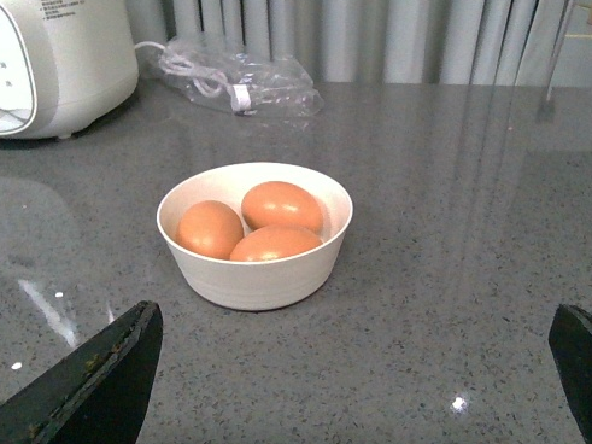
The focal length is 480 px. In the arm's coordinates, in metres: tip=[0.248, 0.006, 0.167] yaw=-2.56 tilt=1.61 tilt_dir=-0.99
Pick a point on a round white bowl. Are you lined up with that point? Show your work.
Round white bowl: pixel (255, 276)
Going straight down, the gripper lands: below the image
Error right in the image ≈ -0.039 m
Error up in the image ≈ 0.131 m
Image right, in the arm's axes = (cos(yaw), sin(yaw)) = (cos(-2.56), sin(-2.56)) = (-0.836, -0.549)
Image up, in the arm's axes = (-sin(yaw), cos(yaw)) = (0.549, -0.836)
Move = error right * image right + error up * image up = -0.039 * (-0.836, -0.549) + 0.131 * (0.549, -0.836) = (0.105, -0.088) m
Target = tip + move = (0.248, 0.006) + (0.105, -0.088) = (0.353, -0.082) m
Length of the move = sqrt(0.105^2 + (-0.088)^2) = 0.137 m
Lined up (within 0.02 m)? 0.137 >= 0.02, so no
